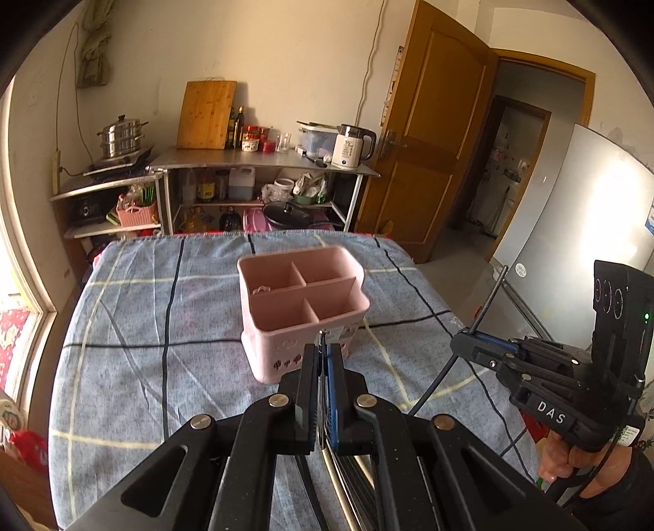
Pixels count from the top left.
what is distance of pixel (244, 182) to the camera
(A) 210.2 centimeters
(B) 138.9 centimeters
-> (B)
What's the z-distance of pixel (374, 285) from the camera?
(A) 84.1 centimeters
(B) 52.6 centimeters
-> (B)
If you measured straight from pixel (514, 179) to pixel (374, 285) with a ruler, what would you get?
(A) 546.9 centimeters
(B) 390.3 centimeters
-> (B)
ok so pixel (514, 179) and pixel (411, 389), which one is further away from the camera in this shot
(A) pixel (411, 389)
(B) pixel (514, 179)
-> (B)
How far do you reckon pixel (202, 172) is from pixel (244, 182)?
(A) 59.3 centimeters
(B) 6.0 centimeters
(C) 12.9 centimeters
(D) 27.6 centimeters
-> (D)
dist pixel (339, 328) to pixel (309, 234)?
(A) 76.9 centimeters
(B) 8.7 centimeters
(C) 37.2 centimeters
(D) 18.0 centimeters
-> (C)
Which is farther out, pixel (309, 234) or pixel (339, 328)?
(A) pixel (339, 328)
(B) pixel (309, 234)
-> (B)
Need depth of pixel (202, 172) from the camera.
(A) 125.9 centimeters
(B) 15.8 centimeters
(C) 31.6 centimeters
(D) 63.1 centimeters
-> (A)
